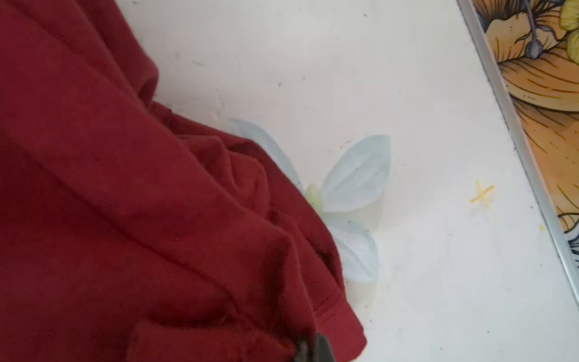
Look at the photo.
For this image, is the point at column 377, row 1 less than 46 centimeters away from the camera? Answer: yes
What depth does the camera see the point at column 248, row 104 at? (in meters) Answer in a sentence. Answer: From the viewpoint of this photo, the point at column 248, row 104 is 0.18 meters away.
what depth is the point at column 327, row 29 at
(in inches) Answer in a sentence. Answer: From the lens, the point at column 327, row 29 is about 8 inches away.
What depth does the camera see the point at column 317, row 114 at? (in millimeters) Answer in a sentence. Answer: The range from the camera to the point at column 317, row 114 is 186 millimeters.
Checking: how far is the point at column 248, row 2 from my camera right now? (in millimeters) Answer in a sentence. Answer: The depth of the point at column 248, row 2 is 191 millimeters.
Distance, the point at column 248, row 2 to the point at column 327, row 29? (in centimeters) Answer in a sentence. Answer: A string stretched from the point at column 248, row 2 to the point at column 327, row 29 would measure 5 centimeters.
